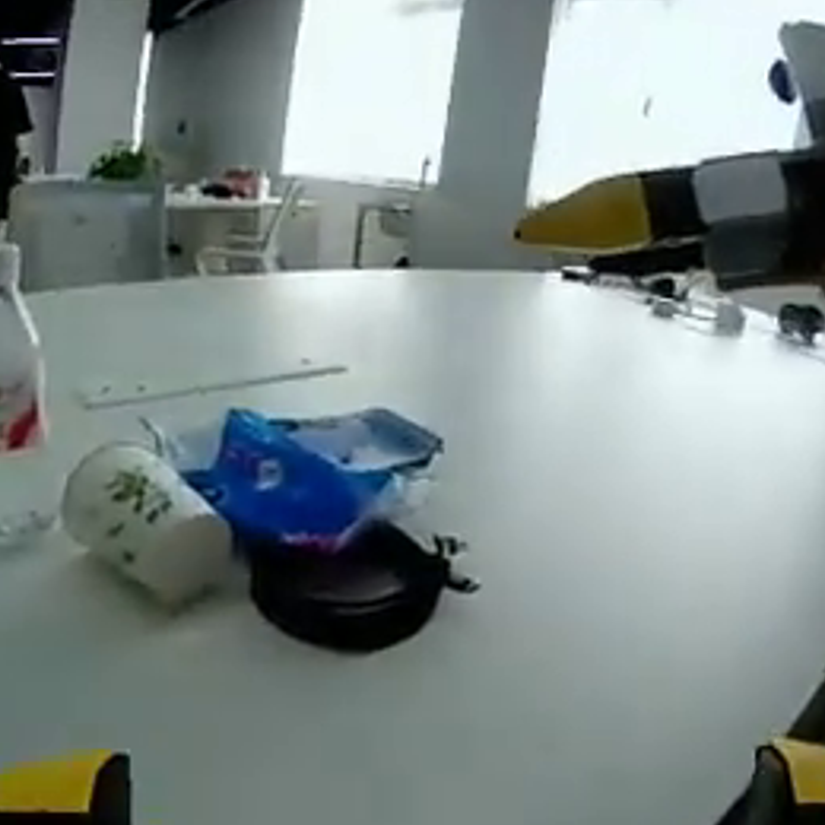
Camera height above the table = 223 millimeters.
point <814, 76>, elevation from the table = 296 millimeters.
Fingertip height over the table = 126 millimeters.
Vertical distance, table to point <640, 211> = 223 millimeters.
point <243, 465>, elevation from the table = 37 millimeters.
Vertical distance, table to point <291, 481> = 35 millimeters.
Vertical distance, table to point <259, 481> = 31 millimeters.
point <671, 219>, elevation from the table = 222 millimeters.
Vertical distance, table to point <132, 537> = 41 millimeters.
